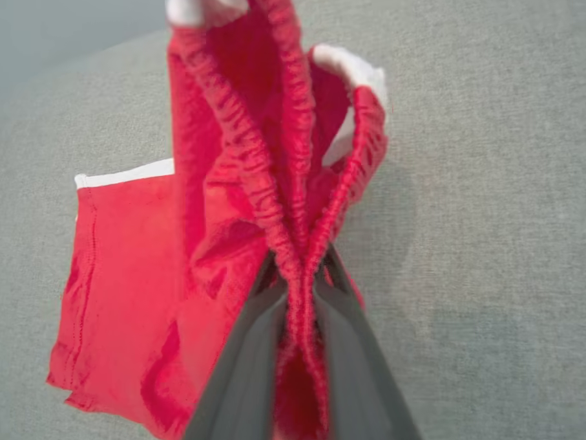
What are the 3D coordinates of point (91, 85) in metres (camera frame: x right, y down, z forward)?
(-0.210, -0.140, 0.322)

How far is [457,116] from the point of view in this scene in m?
0.189

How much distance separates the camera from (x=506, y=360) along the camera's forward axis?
15.1 cm

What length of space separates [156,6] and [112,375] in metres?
0.600

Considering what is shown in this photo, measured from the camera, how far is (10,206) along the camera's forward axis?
1.008 ft

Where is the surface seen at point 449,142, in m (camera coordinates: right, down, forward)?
(0.092, -0.045, 0.186)

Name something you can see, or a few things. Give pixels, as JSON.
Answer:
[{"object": "gathered elastic waistband", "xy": [257, 164]}]

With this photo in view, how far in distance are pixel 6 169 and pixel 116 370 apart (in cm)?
27.1

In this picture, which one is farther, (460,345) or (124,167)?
(124,167)

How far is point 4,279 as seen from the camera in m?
0.282

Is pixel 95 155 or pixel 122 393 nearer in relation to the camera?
pixel 122 393

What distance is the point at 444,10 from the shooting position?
21.4 centimetres

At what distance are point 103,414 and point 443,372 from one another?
0.222m

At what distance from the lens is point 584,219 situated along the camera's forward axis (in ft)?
0.513

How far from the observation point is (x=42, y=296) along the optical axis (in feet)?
0.844

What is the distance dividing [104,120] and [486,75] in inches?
12.30

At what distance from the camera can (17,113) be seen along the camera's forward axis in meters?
0.364

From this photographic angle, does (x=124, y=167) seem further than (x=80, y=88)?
No
